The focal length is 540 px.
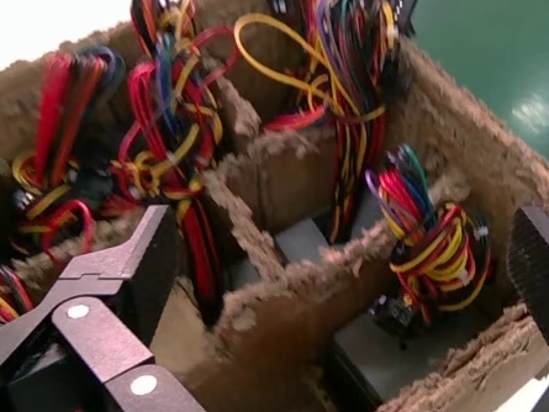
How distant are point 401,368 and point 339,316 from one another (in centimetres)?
4.4

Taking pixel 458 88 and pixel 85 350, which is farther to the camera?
pixel 458 88

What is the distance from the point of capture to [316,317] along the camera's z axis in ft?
0.888

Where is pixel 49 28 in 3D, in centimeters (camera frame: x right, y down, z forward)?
(-30.2, -24.0, 73.8)

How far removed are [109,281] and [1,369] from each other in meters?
0.028

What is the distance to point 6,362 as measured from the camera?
9.5 cm

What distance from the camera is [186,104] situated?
26.4 centimetres

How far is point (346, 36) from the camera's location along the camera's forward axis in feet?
0.784

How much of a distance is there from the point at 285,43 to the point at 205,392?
21.8cm

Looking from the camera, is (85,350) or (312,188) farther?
(312,188)

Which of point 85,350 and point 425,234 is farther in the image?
point 425,234

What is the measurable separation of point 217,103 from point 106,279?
0.640 ft

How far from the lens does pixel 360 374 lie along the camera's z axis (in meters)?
0.285

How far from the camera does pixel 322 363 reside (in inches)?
12.35

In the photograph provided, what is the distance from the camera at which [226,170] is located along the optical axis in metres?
0.284

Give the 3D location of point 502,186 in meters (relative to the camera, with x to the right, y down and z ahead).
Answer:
(0.110, -0.009, 0.251)

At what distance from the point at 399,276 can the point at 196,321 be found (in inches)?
4.20

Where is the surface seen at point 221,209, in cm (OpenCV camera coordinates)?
(-2.5, 0.1, 26.5)

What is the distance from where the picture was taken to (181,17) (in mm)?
288

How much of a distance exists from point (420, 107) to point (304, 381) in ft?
0.564

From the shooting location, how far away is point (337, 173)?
0.313 metres
